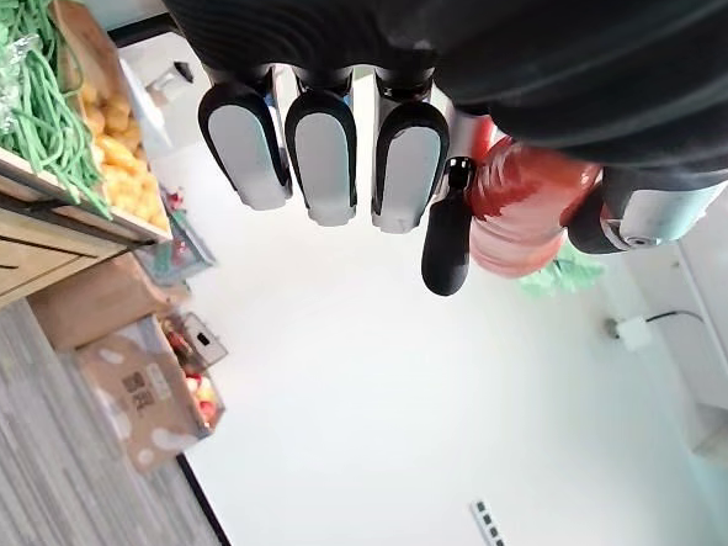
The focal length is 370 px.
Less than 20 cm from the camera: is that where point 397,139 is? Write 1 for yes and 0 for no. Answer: 1
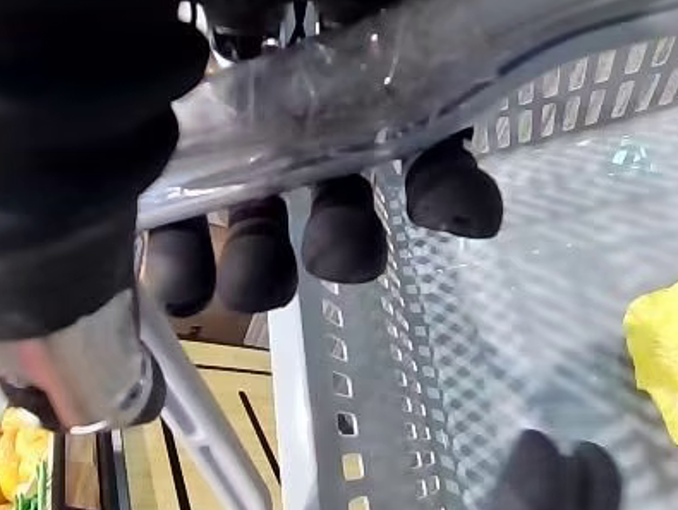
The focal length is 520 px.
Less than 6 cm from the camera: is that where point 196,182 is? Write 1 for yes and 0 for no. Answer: 0
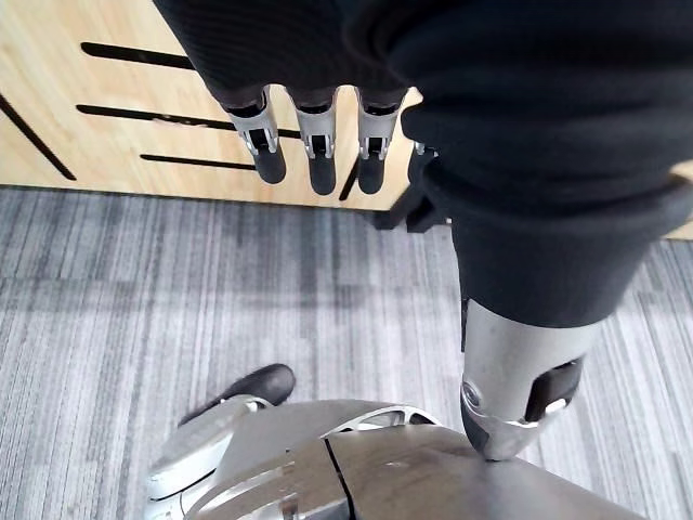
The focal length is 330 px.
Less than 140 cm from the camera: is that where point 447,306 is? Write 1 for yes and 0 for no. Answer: 1
